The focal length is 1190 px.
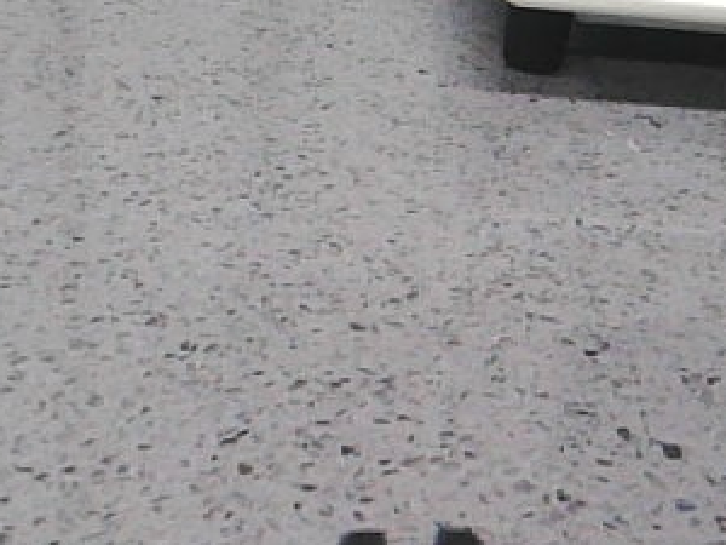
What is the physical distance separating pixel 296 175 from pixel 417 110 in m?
0.043

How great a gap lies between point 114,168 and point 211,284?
49 millimetres

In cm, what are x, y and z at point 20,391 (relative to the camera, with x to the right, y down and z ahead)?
(-5.6, 1.9, 19.9)

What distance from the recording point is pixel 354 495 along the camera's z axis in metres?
0.182

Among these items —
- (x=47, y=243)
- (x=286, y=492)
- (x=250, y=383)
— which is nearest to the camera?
(x=286, y=492)

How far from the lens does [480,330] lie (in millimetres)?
217

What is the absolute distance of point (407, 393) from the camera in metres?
0.202

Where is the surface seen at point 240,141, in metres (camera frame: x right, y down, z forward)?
(-0.028, -0.030, 0.272)

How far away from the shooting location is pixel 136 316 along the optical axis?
0.711 feet

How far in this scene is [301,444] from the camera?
0.626 feet

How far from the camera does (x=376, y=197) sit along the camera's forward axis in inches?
9.96

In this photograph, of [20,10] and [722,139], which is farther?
[20,10]

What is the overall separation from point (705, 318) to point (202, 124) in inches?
4.87

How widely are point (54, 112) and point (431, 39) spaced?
0.103 meters

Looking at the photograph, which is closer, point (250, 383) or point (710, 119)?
point (250, 383)

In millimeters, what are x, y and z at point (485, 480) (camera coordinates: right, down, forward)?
(19, 33, 186)

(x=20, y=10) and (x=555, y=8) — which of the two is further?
(x=20, y=10)

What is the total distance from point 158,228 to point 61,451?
0.212 feet

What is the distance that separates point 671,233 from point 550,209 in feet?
0.084

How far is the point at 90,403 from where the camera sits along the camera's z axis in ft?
0.646

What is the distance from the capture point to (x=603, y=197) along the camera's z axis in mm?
256

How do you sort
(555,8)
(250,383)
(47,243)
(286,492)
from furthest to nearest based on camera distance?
(555,8), (47,243), (250,383), (286,492)

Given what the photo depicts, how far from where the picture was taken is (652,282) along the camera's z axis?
0.230 meters
